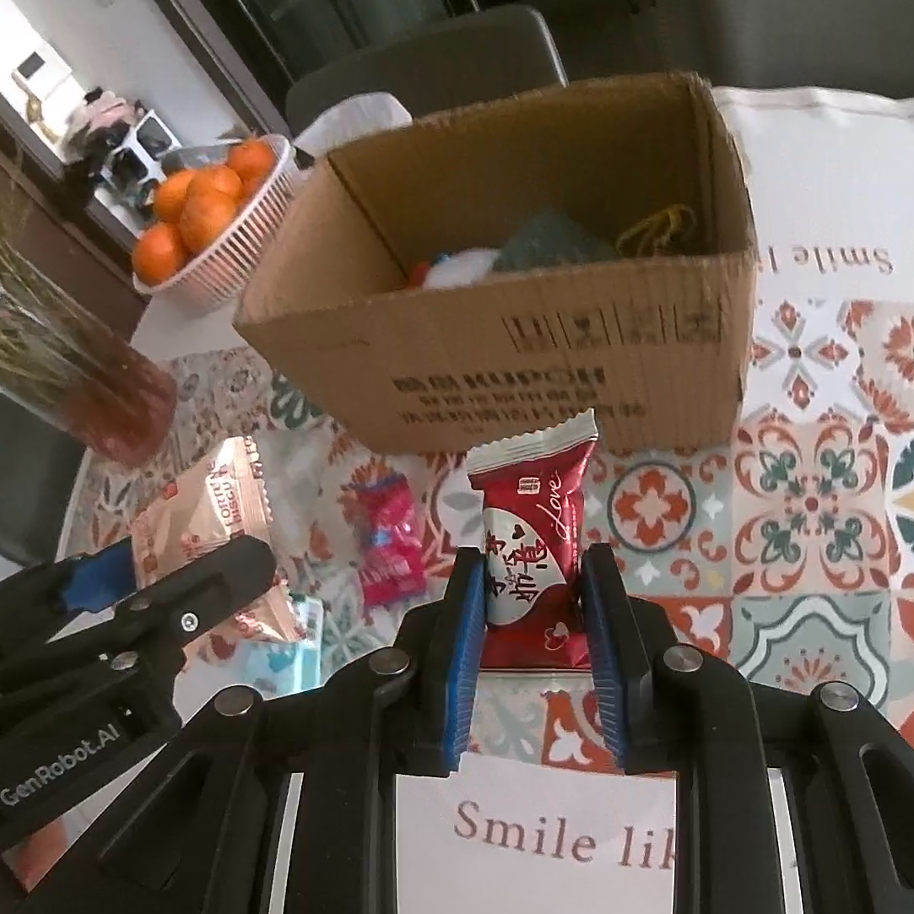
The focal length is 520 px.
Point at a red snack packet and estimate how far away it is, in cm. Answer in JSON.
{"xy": [534, 546], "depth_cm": 11.1}
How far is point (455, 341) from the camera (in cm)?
21.2
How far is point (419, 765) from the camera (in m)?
0.064
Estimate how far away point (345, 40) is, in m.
1.192
